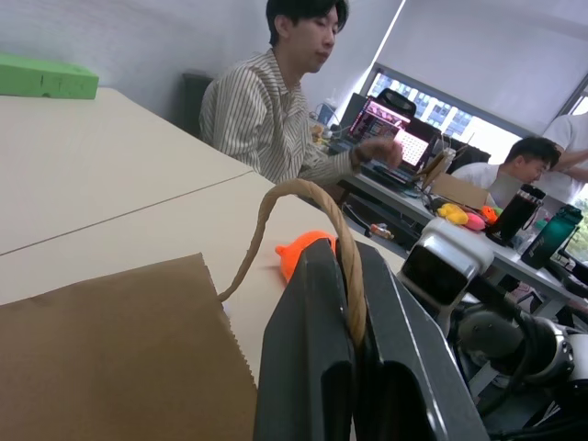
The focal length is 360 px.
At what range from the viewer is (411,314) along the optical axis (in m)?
0.065

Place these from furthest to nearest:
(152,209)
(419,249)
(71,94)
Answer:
(71,94), (152,209), (419,249)

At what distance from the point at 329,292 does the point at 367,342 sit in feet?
0.036

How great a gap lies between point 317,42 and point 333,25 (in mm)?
69

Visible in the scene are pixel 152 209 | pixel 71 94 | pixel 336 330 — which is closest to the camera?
pixel 336 330

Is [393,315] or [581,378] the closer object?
[393,315]

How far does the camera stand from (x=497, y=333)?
31.0cm

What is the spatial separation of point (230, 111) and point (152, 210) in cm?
63.0

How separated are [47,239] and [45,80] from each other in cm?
45.7

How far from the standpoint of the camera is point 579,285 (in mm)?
1034

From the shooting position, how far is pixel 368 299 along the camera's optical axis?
6.6cm

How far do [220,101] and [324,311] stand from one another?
3.611 feet

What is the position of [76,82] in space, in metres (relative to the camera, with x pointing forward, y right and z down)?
(0.713, -0.431, -0.280)

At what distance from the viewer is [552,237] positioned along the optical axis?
1.052m

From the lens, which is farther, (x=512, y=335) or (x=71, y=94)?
(x=71, y=94)

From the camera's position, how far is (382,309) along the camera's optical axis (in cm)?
6.5

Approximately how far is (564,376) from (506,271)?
855mm

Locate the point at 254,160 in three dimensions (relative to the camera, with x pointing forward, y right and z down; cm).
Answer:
(110.6, -11.4, -18.8)

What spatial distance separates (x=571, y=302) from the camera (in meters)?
1.030

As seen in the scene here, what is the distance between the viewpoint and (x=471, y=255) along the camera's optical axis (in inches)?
10.01

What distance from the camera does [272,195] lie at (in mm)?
103

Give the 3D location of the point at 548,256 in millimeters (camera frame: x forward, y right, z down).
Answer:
(1067, 771, 106)

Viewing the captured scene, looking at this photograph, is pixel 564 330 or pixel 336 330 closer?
pixel 336 330
